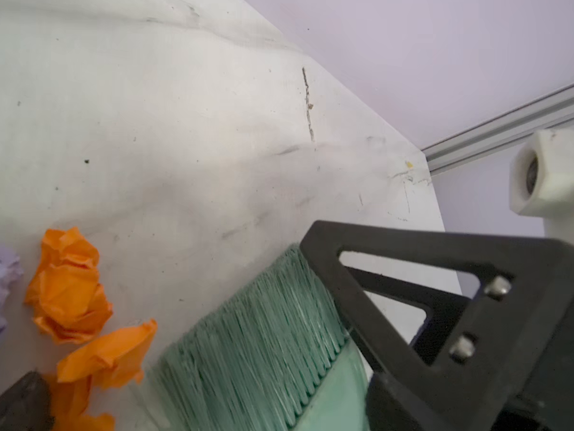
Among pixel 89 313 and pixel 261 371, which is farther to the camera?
pixel 261 371

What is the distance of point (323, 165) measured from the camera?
0.889 feet

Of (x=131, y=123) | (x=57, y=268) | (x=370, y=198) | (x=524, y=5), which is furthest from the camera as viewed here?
(x=524, y=5)

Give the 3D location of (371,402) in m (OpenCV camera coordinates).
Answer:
(0.024, 0.054, 0.111)

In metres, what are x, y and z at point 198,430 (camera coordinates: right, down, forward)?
(-0.036, 0.080, 0.125)

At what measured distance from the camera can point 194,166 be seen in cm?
16.2

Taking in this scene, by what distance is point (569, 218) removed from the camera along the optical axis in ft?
0.546

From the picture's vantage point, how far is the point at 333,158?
287 mm

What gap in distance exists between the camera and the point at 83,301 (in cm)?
8.6

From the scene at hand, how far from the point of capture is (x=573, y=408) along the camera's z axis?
0.105 meters

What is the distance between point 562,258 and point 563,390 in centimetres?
3.3

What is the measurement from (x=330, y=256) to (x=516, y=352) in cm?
6.0

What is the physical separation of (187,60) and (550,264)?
0.177m

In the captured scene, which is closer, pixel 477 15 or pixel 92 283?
pixel 92 283

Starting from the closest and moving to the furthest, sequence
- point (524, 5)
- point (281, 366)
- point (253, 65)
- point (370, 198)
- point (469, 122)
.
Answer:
point (281, 366) < point (253, 65) < point (370, 198) < point (524, 5) < point (469, 122)

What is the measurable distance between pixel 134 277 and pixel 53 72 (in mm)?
87

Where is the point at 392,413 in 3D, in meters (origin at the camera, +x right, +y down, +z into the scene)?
(0.027, 0.051, 0.099)

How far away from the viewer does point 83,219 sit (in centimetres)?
10.9

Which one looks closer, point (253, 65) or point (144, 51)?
point (144, 51)

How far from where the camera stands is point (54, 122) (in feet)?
0.359

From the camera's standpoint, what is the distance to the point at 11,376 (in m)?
0.080

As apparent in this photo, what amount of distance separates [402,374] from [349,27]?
308 mm

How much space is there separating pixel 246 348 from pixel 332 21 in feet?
0.955
